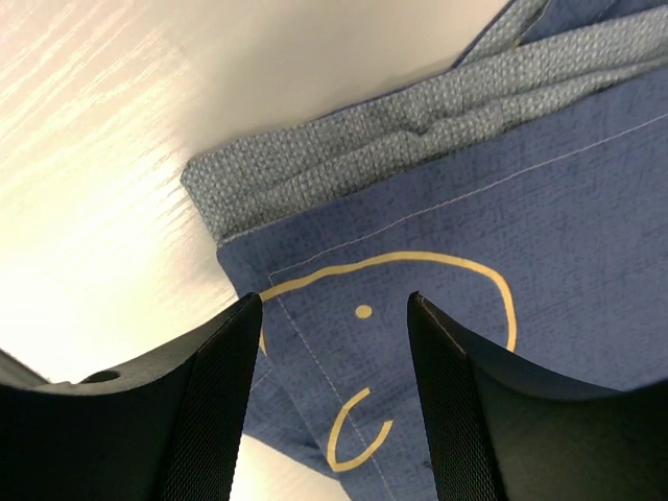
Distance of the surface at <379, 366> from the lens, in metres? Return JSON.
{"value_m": 0.185}
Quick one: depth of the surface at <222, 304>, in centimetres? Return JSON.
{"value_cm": 17.0}
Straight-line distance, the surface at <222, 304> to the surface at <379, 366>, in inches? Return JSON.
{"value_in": 3.0}
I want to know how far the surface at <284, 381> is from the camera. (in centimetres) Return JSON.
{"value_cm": 17.3}
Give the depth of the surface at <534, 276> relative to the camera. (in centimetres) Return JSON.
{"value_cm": 18.0}
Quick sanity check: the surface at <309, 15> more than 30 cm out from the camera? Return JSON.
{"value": false}
